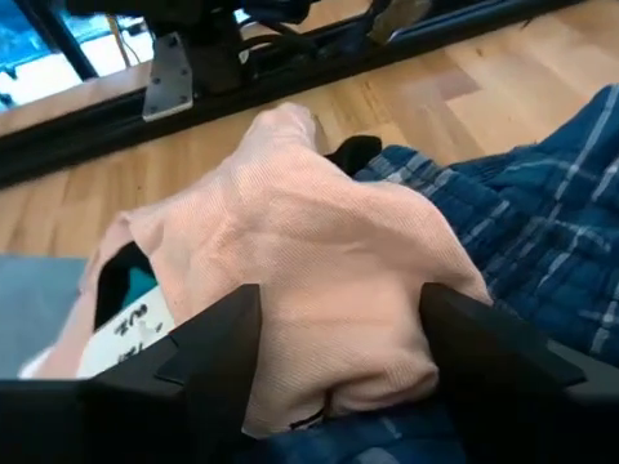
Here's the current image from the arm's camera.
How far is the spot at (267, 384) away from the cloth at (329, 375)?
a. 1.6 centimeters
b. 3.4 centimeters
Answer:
a.
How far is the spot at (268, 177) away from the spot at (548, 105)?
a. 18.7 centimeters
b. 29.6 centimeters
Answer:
b.
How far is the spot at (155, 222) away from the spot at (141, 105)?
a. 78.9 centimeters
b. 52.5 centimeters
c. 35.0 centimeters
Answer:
c.
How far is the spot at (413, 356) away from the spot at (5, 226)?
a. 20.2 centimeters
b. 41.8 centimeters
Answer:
b.
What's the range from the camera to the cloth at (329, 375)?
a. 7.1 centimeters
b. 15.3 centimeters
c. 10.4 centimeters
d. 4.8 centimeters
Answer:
c.
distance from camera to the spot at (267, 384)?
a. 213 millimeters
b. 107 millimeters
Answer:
b.
